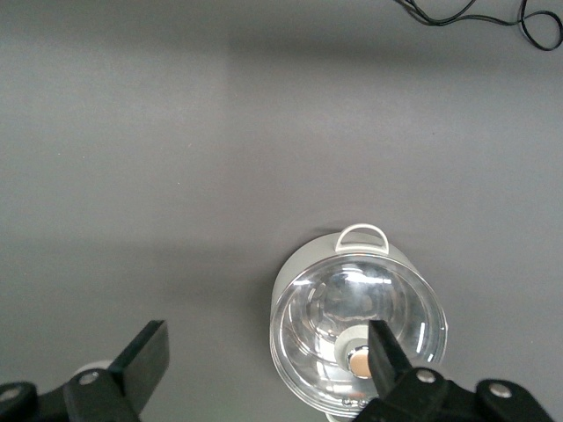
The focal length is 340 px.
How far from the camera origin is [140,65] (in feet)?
1.762

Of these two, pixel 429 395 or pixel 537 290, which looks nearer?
pixel 429 395

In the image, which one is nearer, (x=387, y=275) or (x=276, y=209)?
(x=387, y=275)

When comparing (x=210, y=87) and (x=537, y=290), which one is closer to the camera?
(x=210, y=87)

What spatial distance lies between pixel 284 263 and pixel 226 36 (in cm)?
37.7

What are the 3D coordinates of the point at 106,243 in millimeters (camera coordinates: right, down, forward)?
(-307, 53, 584)

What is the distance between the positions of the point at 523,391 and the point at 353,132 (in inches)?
19.17

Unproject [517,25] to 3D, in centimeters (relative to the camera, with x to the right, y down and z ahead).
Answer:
(35.7, -28.6, 51.7)

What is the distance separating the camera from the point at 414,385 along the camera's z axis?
0.332ft

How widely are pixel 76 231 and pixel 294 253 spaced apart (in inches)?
14.79

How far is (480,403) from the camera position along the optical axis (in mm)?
95

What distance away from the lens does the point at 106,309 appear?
603 mm

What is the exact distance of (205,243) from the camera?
1.903ft

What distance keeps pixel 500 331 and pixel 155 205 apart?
637 mm

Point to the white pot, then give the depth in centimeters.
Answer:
(356,330), 42.5 centimeters

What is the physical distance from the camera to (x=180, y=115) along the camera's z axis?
54.8 centimetres

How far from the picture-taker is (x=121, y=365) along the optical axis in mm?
116

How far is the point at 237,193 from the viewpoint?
56.5 cm
